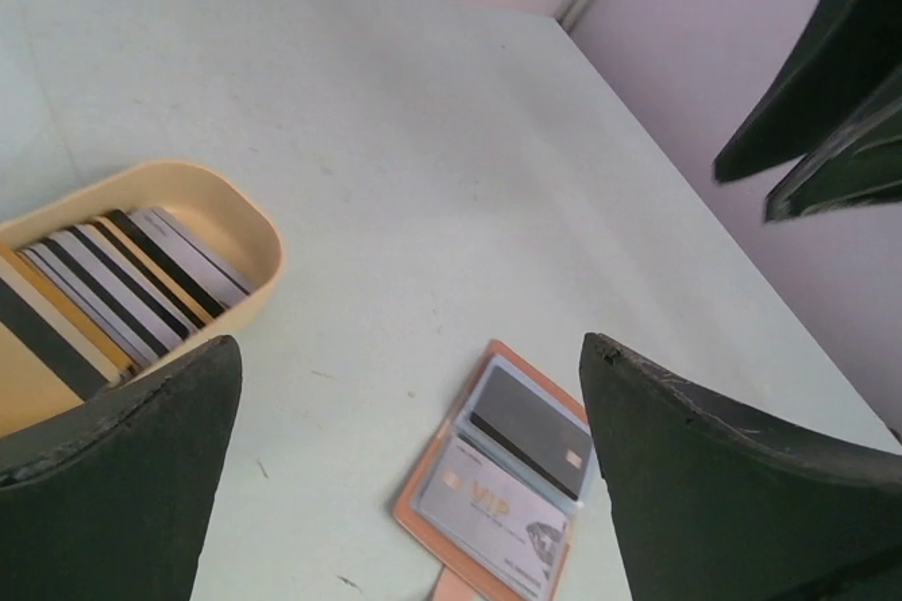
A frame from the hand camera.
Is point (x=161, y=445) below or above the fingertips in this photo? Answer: Below.
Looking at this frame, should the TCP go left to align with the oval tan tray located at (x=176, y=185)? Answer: Yes.
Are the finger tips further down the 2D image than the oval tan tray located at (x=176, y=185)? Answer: Yes.
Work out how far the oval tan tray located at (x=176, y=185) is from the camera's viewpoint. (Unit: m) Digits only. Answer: 0.343
